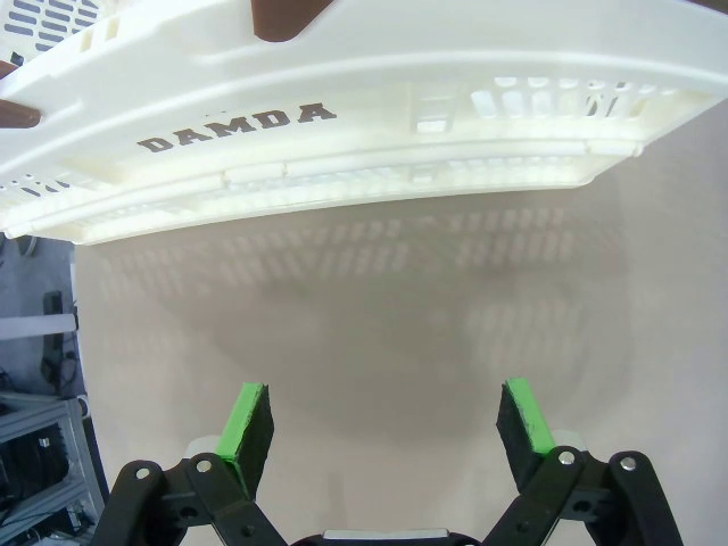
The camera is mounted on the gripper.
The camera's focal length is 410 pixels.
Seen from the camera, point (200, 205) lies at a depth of 23.0 cm.
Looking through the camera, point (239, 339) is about 26.1 cm away.
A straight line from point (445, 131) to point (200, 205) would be 15.2 cm long.
